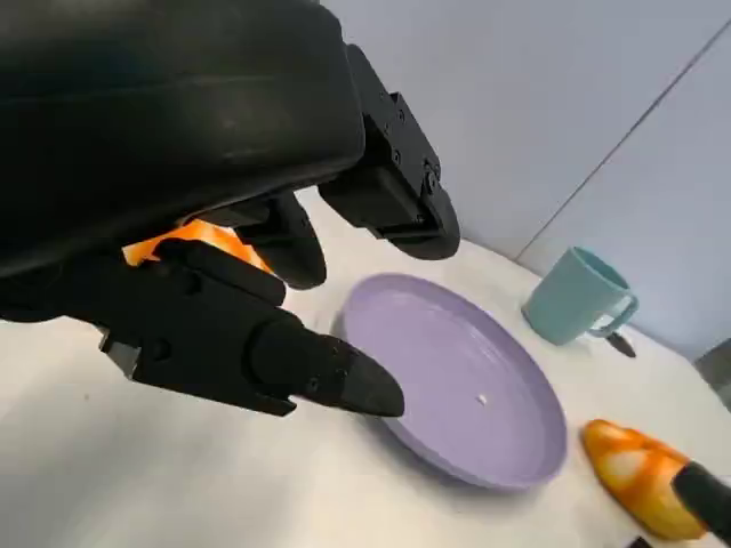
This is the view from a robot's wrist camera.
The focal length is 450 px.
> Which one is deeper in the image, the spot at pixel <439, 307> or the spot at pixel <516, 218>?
The spot at pixel <516, 218>
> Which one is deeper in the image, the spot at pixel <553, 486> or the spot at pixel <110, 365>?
The spot at pixel <553, 486>
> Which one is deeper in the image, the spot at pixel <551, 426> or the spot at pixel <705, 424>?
The spot at pixel <705, 424>
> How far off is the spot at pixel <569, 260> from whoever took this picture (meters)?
About 0.498 m
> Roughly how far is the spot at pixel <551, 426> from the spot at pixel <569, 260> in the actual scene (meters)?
About 0.207 m
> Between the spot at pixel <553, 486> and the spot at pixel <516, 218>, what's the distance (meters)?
About 0.382 m
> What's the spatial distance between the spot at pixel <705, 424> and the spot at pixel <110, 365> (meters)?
About 0.673 m
